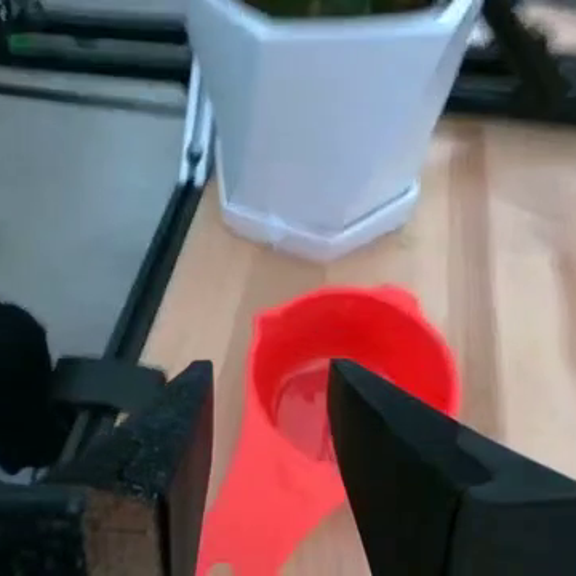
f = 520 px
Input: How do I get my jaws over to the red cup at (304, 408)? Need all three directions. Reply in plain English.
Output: Reaching the red cup at (304, 408) means the fingers travel 3.1 cm to the right, 8.5 cm down and 12.0 cm forward.
